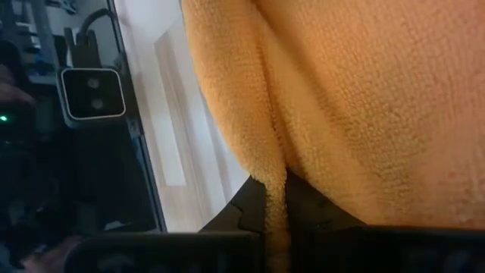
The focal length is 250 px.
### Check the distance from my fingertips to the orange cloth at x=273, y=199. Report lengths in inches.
About 0.8 inches.

